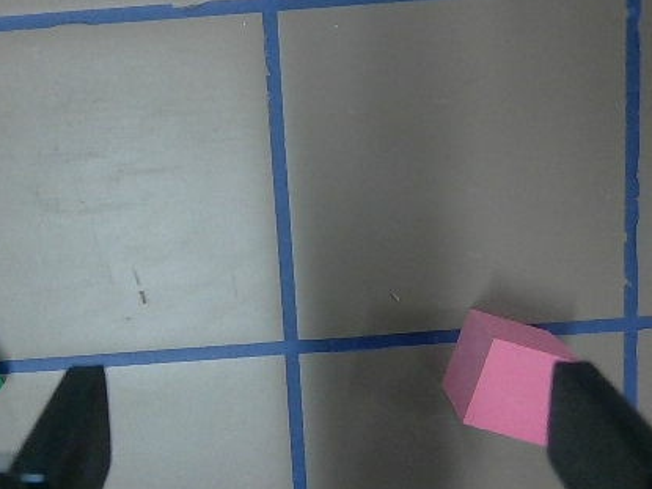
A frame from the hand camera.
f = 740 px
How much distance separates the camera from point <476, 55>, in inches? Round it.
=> 19 in
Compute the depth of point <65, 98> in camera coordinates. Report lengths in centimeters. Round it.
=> 48 cm
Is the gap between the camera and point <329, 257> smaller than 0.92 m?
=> yes
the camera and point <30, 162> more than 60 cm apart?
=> no
